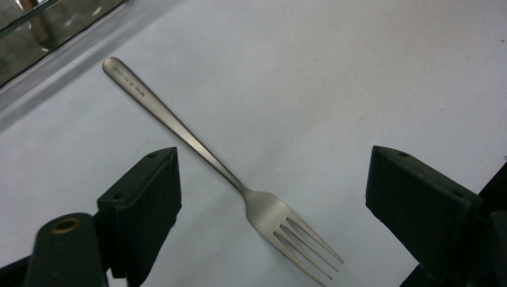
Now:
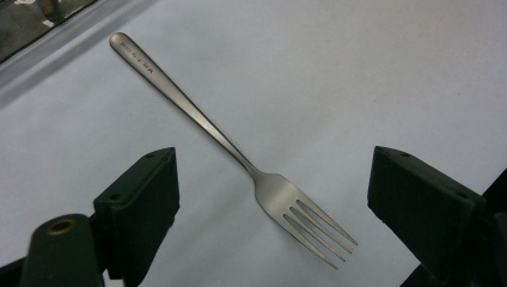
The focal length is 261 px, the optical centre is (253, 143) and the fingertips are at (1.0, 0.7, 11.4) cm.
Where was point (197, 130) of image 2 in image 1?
[188, 152]
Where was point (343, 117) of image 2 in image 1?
[331, 135]
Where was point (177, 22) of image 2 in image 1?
[168, 44]
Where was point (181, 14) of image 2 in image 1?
[171, 37]
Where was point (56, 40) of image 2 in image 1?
[50, 65]
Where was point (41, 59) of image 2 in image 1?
[35, 85]
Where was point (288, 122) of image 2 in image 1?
[277, 141]
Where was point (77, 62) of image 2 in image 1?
[70, 87]
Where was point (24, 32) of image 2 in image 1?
[19, 60]
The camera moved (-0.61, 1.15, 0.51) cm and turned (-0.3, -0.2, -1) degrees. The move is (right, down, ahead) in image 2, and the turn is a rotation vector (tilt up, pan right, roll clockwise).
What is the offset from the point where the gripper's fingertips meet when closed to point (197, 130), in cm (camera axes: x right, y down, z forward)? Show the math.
In image 1: (188, 152)
Lens distortion: small
With the camera's turn undone = (188, 152) rotated by (0.3, 0.2, 1) degrees = (189, 149)
Shift in y = 149 − 130 = 19 px
Pixels from centre = 149 − 143 = 6 px
Depth = (focal length × move down − pixels from centre × move ahead) ÷ shift = (261 × 1.15 − 6 × 0.51) ÷ 19 = (300.15 − 3.06) ÷ 19 = 297.09 ÷ 19 = 15.6 cm
Right of the camera = (x − centre x) × depth ÷ focal length = (197 − 253) × 15.6 ÷ 261 = -3.3 cm
Down from the camera = (y − centre y) × depth ÷ focal length = (130 − 143) × 15.6 ÷ 261 = -0.8 cm
Offset = (right, down, depth) − fingertips = (-3.3, -0.8, 15.6) − (1.0, 0.7, 11.4) = (-4.3, -1.5, 4.2) cm
Between the fingers? no
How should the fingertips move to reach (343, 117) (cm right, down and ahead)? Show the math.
In image 1: (331, 135)
Lens distortion: small
With the camera's turn undone = (331, 135) rotated by (0.3, 0.2, 1) degrees = (332, 135)
Shift in y = 135 − 117 = 18 px
Pixels from centre = 135 − 143 = -8 px
Depth = (focal length × move down − pixels from centre × move ahead) ÷ shift = (261 × 1.15 − (-8) × 0.51) ÷ 18 = (300.15 − (-4.08)) ÷ 18 = 304.23 ÷ 18 = 16.9 cm
Right of the camera = (x − centre x) × depth ÷ focal length = (343 − 253) × 16.9 ÷ 261 = 5.8 cm
Down from the camera = (y − centre y) × depth ÷ focal length = (117 − 143) × 16.9 ÷ 261 = -1.7 cm
Offset = (right, down, depth) − fingertips = (5.8, -1.7, 16.9) − (1.0, 0.7, 11.4) = (4.8, -2.4, 5.5) cm
Between the fingers? no
